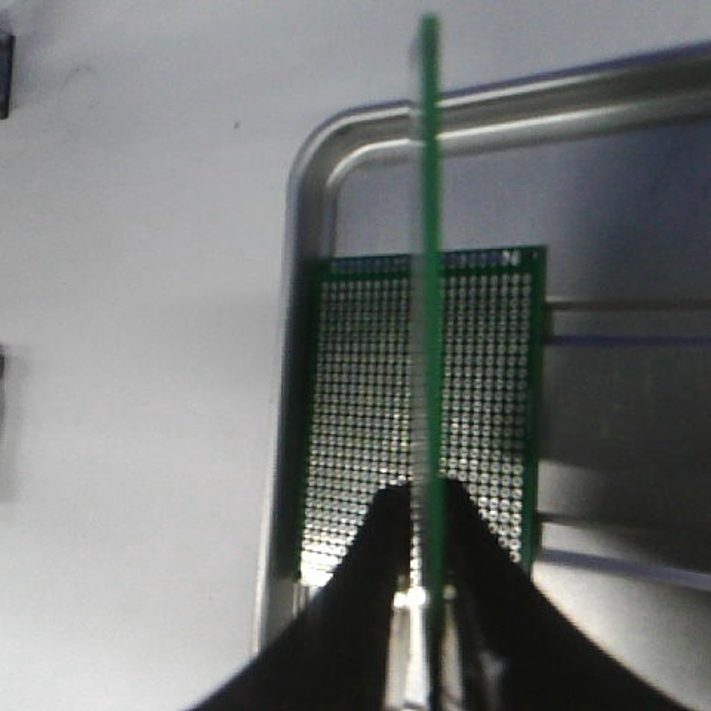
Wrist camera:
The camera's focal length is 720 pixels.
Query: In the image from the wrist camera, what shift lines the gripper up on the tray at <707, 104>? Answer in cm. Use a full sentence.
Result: In the plane normal to the approach direction, the tool must move to align with the tray at <707, 104> by 5.4 centimeters to the right and 6.4 centimeters up.
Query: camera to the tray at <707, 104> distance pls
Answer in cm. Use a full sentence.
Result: Judging by eye, the tray at <707, 104> is 13.7 centimeters from the camera.
